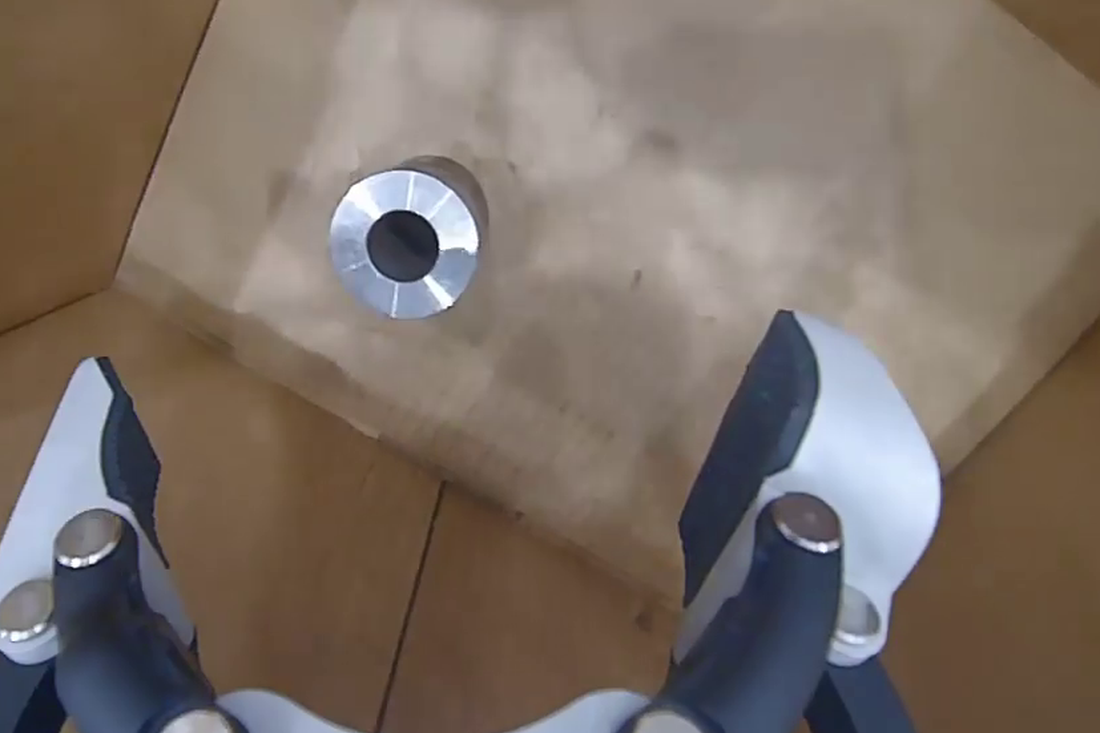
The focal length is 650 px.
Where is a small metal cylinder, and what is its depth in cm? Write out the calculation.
Position in the image: (407, 244)
Edges: (407, 161), (407, 318)
Span in pixels = 318 − 161 = 157 px
Real span ≈ 4.1 cm
Depth = focal length × real span ÷ span in pixels = 650 × 4.1 ÷ 157 = 17.0 cm
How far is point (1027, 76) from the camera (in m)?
0.178
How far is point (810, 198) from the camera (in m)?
0.199
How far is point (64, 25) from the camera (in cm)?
15.1
